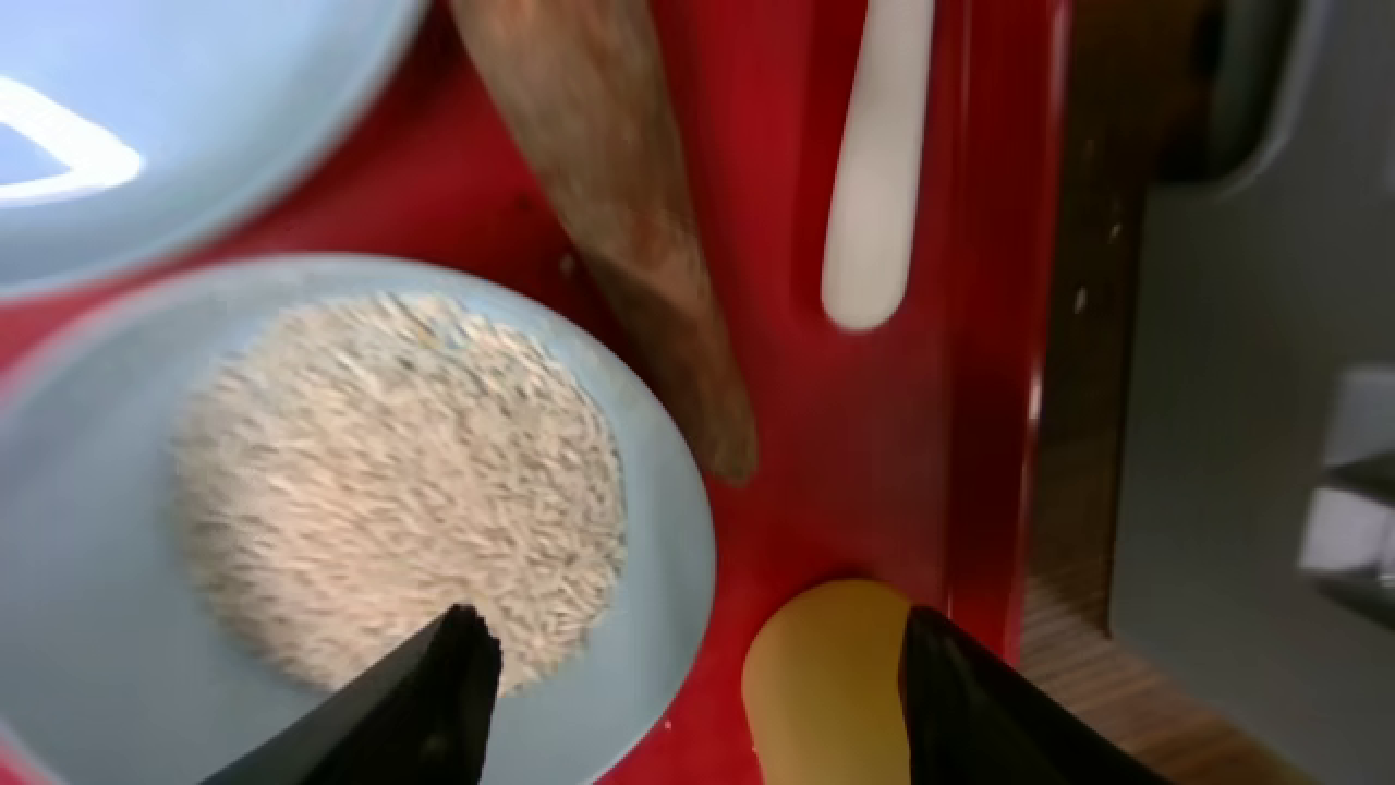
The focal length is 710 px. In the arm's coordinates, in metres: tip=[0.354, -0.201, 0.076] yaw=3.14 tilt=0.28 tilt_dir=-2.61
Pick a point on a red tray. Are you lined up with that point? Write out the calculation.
Red tray: at (807, 439)
Where the gripper would land: (625, 465)
Error right in the picture ≈ 0.050 m
Error up in the picture ≈ -0.006 m, after correcting for the viewing angle (in raw pixels, the point is above the landing spot)
Picture right, in the arm's axes = (cos(yaw), sin(yaw)) = (cos(3.14), sin(3.14)) = (-1.000, 0.002)
Picture up, in the arm's axes = (-sin(yaw), cos(yaw)) = (-0.002, -1.000)
Move = error right × picture right + error up × picture up = 0.050 × (-1.000, 0.002) + (-0.006) × (-0.002, -1.000) = (-0.050, 0.006) m
Goal = tip + move = (0.354, -0.201) + (-0.050, 0.006) = (0.304, -0.195) m
Length of the move = √((-0.050)² + 0.006²) = 0.050 m
Lined up (within 0.02 m)? 0.050 ≥ 0.02, so no
